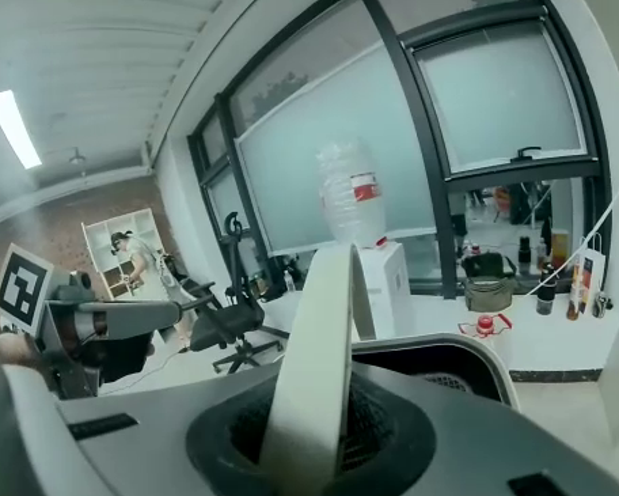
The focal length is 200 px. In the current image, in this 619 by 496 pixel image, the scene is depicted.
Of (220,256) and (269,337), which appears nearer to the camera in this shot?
(269,337)

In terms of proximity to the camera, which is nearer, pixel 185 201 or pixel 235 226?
pixel 235 226

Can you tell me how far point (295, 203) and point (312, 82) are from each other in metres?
0.985

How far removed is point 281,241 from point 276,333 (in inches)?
37.87

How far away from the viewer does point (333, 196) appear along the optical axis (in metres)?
0.795

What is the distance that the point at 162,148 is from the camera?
2.640 meters

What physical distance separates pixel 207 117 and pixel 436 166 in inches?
107.53

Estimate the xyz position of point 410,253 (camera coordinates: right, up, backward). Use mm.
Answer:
(704, -33, -1331)

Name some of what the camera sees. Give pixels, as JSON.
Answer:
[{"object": "handle", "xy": [322, 355]}]

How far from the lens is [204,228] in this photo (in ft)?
8.942

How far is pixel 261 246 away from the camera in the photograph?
2.195 m

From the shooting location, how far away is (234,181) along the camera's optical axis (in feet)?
7.465

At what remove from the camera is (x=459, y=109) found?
2.722ft

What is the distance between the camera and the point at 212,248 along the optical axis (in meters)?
2.784

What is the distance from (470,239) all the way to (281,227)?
159.8 centimetres

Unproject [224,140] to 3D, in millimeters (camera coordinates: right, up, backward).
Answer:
(-925, 1175, -2027)

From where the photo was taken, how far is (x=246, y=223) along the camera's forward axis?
91.90 inches
